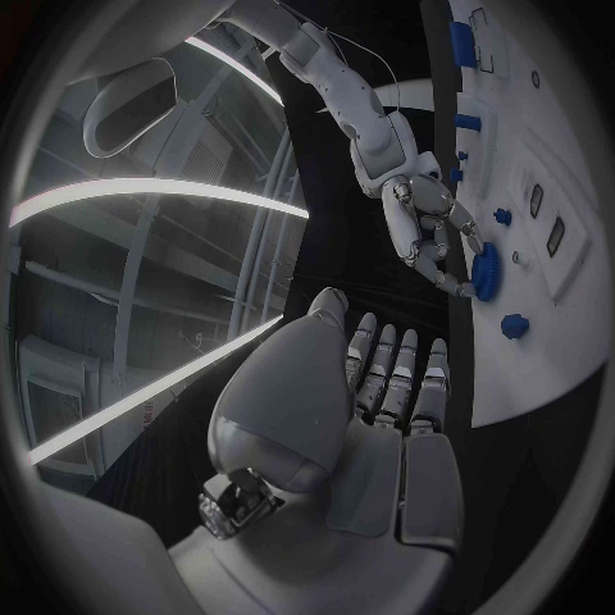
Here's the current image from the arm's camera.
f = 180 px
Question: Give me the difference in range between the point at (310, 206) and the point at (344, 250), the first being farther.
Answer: approx. 0.22 m

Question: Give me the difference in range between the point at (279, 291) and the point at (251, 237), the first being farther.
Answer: approx. 0.56 m

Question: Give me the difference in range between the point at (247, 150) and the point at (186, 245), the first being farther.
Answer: approx. 0.33 m

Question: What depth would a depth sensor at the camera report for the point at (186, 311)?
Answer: approx. 1.89 m

